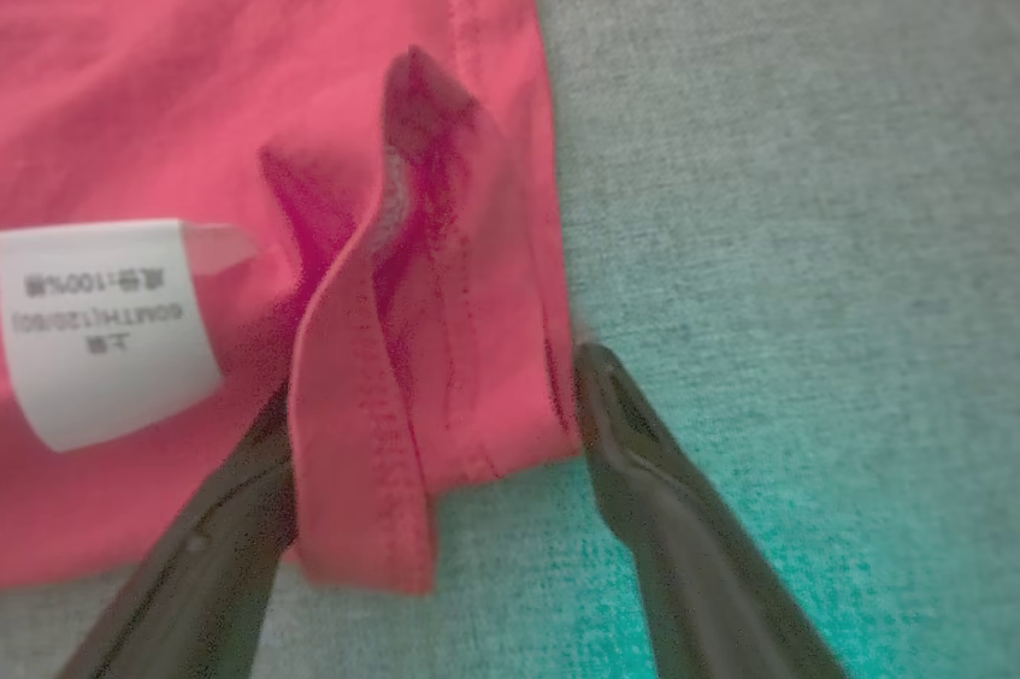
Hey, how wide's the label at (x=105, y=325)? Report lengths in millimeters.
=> About 25 millimeters.
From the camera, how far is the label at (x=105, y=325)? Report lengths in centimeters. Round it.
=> I'd say 8 centimeters.
